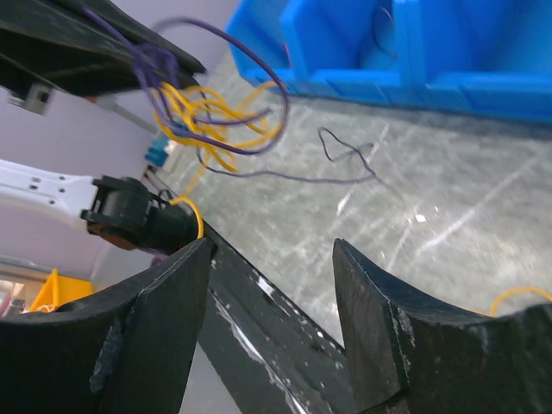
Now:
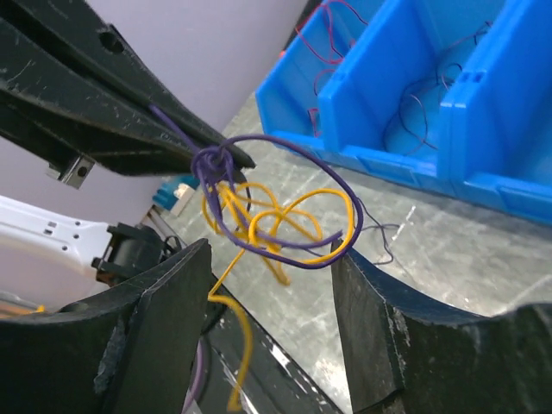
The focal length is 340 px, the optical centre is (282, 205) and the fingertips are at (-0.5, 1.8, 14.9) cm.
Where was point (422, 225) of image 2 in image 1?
[395, 142]
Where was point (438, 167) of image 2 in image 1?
[401, 75]
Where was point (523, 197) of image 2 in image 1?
[486, 91]
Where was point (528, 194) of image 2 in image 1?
[490, 87]
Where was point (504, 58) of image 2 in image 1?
out of view
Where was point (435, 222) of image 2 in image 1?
[407, 137]
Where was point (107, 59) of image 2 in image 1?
out of view
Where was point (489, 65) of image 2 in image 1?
out of view
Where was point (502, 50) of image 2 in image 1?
out of view
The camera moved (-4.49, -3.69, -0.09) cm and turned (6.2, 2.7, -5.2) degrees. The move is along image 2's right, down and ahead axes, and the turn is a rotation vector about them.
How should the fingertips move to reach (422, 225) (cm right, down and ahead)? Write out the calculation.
Match in image 1: (395, 142)
Lens distortion: small
Without the rotation = (395, 142) rotated by (-6.2, -2.7, 5.2) degrees = (380, 189)
Parallax in x = 380 - 422 = -42 px
Pixels from centre = 380 - 282 = 98 px
Depth = (focal length * move right - pixels from centre * move ahead) / parallax = (340 * (-4.49) - 98 * (-0.09)) / (-42) = (-1526.6 - (-8.82)) / (-42) = -1517.78 / (-42) = 36.1 cm
Right of the camera = (x - centre x) * depth / focal length = (422 - 282) * 36.1 / 340 = 14.9 cm
Down from the camera = (y - centre y) * depth / focal length = (225 - 205) * 36.1 / 340 = 2.1 cm
From the fingertips = (right, down, depth) - fingertips = (14.9, 2.1, 36.1) - (-0.5, 1.8, 14.9) = (15.4, 0.3, 21.2) cm
Between the fingers? no
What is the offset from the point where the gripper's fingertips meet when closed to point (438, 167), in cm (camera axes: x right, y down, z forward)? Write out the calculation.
Match in image 1: (401, 75)
Lens distortion: small
Without the rotation = (401, 75) rotated by (-6.2, -2.7, 5.2) degrees = (389, 127)
Parallax in x = 389 - 438 = -49 px
Pixels from centre = 389 - 282 = 107 px
Depth = (focal length * move right - pixels from centre * move ahead) / parallax = (340 * (-4.49) - 107 * (-0.09)) / (-49) = (-1526.6 - (-9.63)) / (-49) = -1516.97 / (-49) = 31.0 cm
Right of the camera = (x - centre x) * depth / focal length = (438 - 282) * 31.0 / 340 = 14.2 cm
Down from the camera = (y - centre y) * depth / focal length = (167 - 205) * 31.0 / 340 = -3.5 cm
From the fingertips = (right, down, depth) - fingertips = (14.2, -3.5, 31.0) - (-0.5, 1.8, 14.9) = (14.7, -5.3, 16.1) cm
Between the fingers? no
